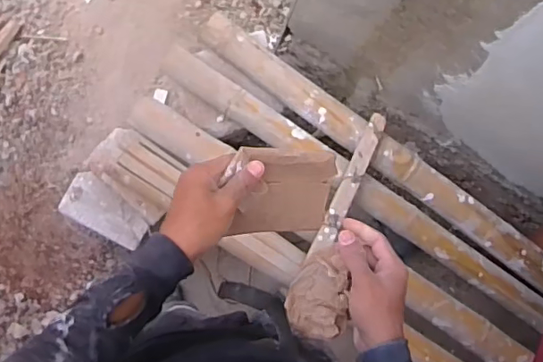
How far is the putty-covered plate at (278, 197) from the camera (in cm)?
56.7
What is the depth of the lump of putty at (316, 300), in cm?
56.4
